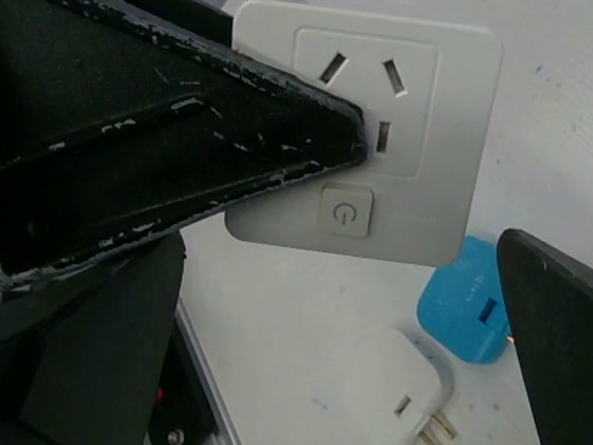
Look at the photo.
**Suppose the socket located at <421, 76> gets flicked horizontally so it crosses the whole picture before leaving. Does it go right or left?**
Left

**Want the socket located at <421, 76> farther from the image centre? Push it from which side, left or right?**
Left

